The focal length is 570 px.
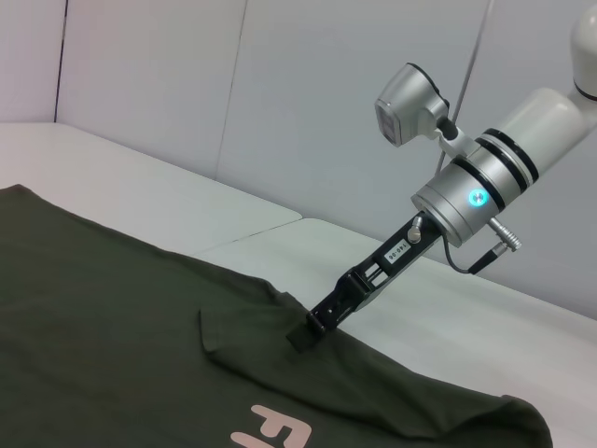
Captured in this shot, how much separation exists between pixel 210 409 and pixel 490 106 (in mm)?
583

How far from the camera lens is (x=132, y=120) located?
3.467 ft

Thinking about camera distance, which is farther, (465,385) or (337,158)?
(337,158)

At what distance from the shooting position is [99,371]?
0.410 meters

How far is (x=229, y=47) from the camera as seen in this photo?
942 millimetres

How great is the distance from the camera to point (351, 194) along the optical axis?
89.8 cm

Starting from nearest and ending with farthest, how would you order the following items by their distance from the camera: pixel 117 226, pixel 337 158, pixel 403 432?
pixel 403 432
pixel 117 226
pixel 337 158

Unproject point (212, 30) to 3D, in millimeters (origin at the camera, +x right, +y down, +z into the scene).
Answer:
(-133, -328, 949)

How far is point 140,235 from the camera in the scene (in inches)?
26.80

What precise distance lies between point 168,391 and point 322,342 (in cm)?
15.5

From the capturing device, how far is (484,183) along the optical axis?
0.449 metres

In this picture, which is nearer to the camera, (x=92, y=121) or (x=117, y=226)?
(x=117, y=226)

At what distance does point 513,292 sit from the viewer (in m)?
0.793

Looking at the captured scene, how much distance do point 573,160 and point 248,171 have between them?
19.46 inches

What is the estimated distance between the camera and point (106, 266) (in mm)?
576

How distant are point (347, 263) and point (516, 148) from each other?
0.340 meters

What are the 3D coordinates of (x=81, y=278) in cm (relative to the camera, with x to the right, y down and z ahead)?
(-19.8, 4.8, 53.7)

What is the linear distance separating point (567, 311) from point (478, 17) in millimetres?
412

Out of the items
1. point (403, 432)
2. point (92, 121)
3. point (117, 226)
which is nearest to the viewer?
point (403, 432)

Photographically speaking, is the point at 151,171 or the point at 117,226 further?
the point at 151,171

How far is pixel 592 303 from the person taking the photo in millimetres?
770

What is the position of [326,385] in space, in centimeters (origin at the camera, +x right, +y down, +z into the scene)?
(2.7, 12.7, 45.5)

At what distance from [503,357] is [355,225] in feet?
1.196
